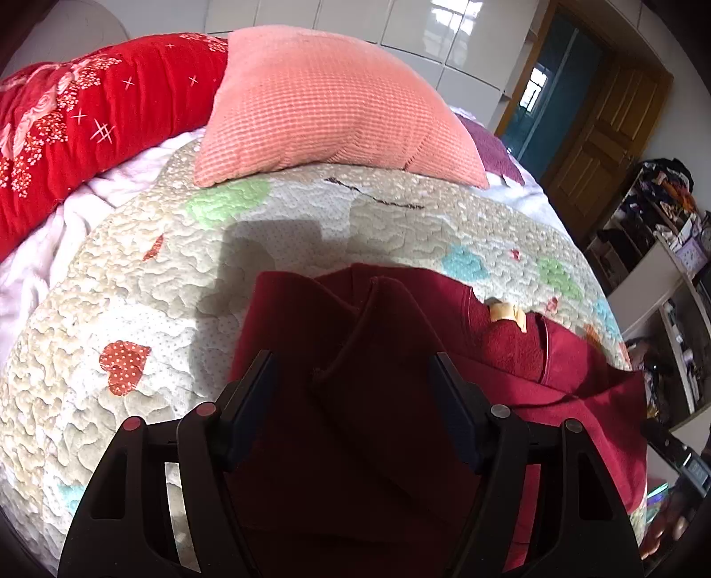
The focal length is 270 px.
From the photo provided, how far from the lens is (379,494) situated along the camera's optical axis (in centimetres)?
10.7

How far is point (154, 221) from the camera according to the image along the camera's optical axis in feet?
0.71

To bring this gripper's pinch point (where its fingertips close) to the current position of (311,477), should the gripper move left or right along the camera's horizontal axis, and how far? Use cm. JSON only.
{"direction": "left", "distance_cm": 1.9}

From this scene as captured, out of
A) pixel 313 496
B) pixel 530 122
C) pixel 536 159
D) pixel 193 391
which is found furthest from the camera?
pixel 536 159

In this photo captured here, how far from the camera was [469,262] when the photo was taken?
0.890 ft

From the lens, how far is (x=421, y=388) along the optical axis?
128mm

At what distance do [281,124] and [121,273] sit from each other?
20.9 cm

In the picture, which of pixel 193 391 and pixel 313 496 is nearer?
pixel 313 496

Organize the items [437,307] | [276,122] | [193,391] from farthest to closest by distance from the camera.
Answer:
[276,122] > [437,307] > [193,391]

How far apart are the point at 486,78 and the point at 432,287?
1.88 m

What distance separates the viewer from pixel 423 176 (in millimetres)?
378

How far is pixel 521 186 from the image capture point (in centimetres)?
50.2

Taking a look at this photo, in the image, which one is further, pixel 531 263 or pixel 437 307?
pixel 531 263

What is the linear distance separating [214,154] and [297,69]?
0.14 metres

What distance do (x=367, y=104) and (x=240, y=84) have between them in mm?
151

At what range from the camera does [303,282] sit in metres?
0.15

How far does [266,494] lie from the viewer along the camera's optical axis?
3.91 inches

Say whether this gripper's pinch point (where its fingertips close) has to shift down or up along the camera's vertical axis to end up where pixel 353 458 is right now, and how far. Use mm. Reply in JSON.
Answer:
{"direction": "down", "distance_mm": 46}

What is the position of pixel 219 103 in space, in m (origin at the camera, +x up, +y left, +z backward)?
(0.216, 0.152, -0.234)

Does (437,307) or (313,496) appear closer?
(313,496)

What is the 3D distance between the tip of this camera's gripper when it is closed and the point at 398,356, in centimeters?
2.4

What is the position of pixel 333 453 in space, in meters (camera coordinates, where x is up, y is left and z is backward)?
(-0.078, 0.009, -0.115)

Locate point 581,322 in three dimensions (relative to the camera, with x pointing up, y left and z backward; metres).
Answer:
(-0.040, -0.296, -0.259)

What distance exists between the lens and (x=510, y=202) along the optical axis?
425 mm

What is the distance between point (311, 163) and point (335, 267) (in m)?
0.17

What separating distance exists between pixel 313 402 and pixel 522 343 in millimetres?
200

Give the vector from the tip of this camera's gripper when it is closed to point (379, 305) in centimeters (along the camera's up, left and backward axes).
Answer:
(2.7, -1.4, -1.0)
